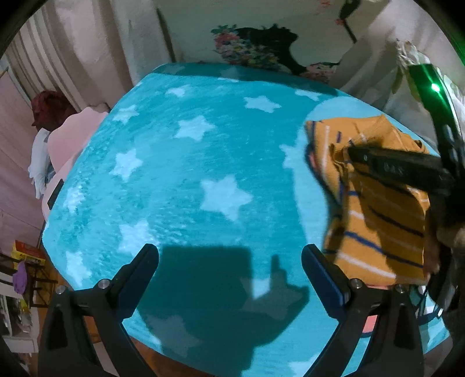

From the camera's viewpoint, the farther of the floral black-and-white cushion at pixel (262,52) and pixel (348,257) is the floral black-and-white cushion at pixel (262,52).
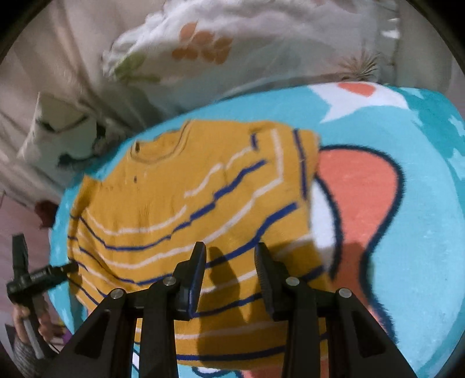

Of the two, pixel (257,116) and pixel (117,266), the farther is pixel (257,116).
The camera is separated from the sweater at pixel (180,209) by 17.6 cm.
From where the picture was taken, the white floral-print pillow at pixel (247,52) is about 17.4 cm away.
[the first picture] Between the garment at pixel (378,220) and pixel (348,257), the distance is 5.6 cm.
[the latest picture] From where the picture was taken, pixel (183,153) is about 21.6 cm away.
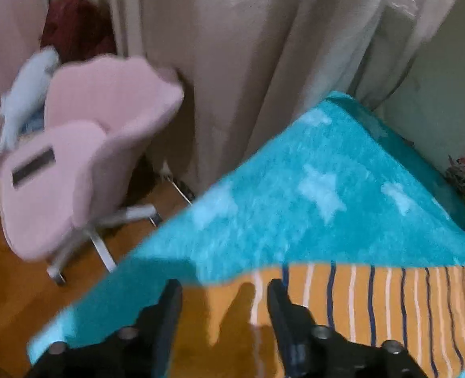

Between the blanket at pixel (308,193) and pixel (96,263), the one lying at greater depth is pixel (96,263).
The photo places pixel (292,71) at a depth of 33.7 cm.
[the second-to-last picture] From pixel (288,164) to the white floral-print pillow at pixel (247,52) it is 16.5 cm.
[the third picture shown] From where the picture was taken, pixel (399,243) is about 20.7 cm away.
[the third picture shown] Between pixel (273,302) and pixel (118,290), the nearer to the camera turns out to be pixel (273,302).
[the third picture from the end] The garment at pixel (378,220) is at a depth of 14.0 cm.
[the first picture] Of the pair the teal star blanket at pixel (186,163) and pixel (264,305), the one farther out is the teal star blanket at pixel (186,163).
